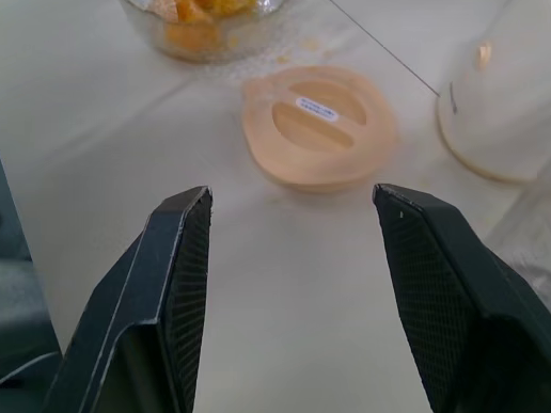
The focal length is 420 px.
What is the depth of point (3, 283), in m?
0.416
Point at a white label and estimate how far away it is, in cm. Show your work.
Pixel: (308, 105)
Edge pixels: (297, 100), (338, 119)
Apparent size = √((338 - 297)² + (119 - 100)²) = 45 px
Real size ≈ 3.8 cm
Depth = focal length × real size / apparent size = 420 × 3.8 / 45 = 35.5 cm
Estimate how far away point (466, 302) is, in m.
0.060
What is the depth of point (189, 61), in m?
0.416
